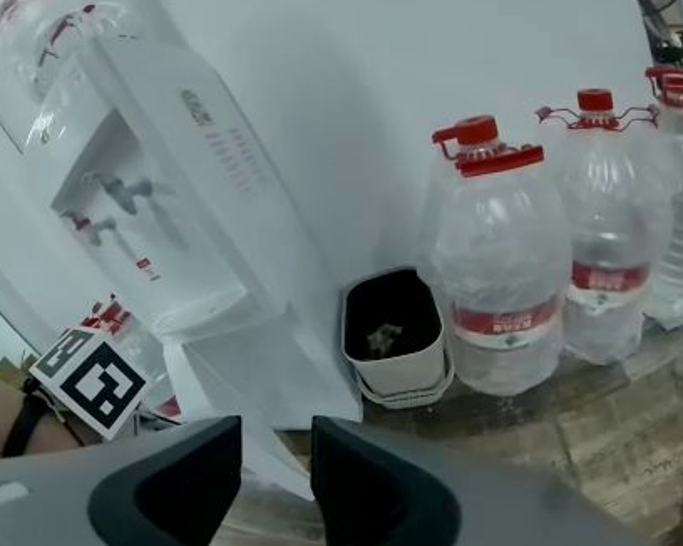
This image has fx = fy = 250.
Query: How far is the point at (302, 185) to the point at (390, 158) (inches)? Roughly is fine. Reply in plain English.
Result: Around 7 inches, point to point.
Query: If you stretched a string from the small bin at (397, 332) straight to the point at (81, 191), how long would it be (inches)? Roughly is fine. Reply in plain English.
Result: Around 25 inches.
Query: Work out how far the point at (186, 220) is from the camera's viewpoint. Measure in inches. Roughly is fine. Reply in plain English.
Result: Estimated at 12 inches.
